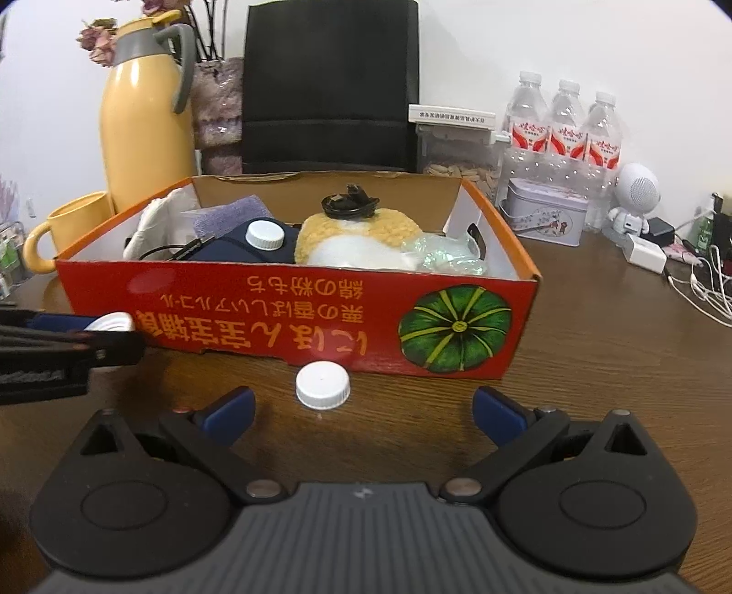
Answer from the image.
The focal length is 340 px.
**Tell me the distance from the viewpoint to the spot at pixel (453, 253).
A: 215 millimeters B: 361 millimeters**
A: 215 millimeters

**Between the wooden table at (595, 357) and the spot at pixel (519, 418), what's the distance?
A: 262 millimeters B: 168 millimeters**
B: 168 millimeters

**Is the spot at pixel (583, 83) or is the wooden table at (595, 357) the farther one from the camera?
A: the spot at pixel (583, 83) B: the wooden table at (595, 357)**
A: the spot at pixel (583, 83)

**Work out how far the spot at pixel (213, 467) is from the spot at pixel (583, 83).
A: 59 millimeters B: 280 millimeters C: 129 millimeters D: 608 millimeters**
D: 608 millimeters

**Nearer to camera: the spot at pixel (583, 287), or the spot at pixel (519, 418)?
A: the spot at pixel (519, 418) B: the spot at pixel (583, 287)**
A: the spot at pixel (519, 418)

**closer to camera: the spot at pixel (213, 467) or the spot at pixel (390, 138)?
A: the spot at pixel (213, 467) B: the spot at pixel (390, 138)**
A: the spot at pixel (213, 467)

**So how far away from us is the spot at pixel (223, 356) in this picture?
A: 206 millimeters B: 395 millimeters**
A: 206 millimeters

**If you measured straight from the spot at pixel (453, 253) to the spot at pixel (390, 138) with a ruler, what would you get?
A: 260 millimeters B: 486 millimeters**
A: 260 millimeters

